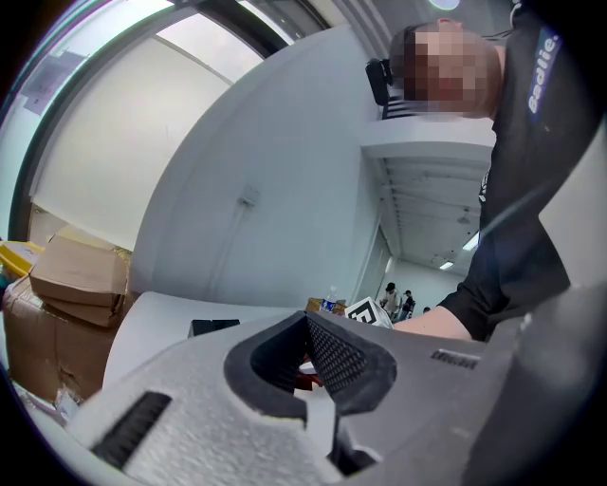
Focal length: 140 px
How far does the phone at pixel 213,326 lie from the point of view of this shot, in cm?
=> Roughly 25cm.
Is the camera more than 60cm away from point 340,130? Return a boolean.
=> True
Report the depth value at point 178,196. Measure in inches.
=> Its depth is about 16in.
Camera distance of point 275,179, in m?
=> Maybe 0.72m.
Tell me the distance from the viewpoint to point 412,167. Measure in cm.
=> It's about 150cm away.
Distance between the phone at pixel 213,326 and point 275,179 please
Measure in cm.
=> roughly 69cm
